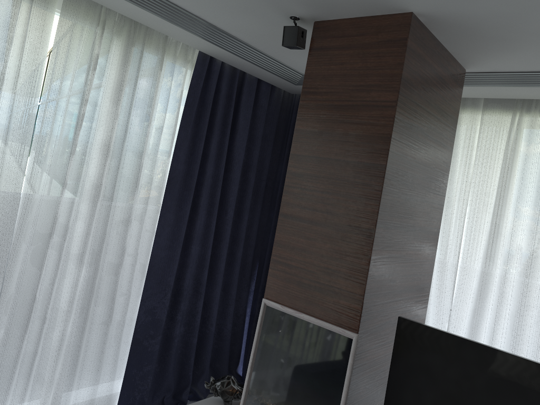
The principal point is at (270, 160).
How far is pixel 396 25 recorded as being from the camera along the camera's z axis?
6.52 ft

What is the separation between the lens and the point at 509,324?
290cm

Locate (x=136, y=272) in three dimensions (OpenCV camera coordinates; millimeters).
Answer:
(-890, 742, 3102)

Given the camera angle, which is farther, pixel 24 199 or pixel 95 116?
pixel 95 116

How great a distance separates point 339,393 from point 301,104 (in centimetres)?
126

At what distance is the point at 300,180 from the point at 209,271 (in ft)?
5.70

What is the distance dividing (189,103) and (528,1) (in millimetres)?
2147

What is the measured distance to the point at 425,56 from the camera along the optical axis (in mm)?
2107

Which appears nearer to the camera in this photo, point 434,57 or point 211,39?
point 434,57

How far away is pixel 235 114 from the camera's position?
11.9ft

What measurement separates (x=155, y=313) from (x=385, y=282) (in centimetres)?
180

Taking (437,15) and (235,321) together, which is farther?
(235,321)

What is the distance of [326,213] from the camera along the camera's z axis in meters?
2.05

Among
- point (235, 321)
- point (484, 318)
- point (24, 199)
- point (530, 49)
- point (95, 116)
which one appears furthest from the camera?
point (235, 321)

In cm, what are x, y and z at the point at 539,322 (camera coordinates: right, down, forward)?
(161, 97, 278)

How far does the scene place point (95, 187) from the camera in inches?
108

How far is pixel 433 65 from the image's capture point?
219 cm

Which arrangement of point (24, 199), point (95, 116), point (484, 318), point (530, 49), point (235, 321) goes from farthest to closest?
point (235, 321) → point (484, 318) → point (95, 116) → point (24, 199) → point (530, 49)

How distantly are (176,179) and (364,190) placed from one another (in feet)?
5.34

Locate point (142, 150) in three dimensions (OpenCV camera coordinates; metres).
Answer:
(-0.80, -0.07, 2.94)

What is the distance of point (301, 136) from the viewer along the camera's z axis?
2.20m

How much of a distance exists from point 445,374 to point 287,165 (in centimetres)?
239

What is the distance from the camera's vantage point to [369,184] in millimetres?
1951
